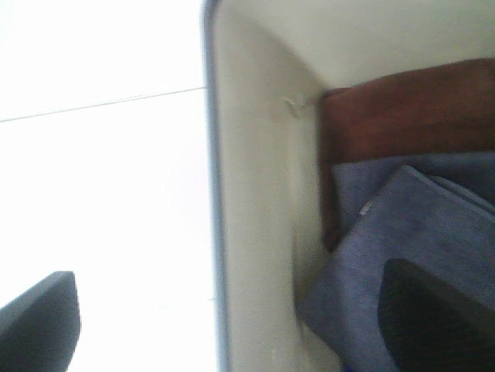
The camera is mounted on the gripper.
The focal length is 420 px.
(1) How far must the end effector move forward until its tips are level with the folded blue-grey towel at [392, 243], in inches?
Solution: 7.6
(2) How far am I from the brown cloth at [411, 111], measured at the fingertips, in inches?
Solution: 12.7
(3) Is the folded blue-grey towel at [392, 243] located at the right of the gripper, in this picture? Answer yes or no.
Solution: yes
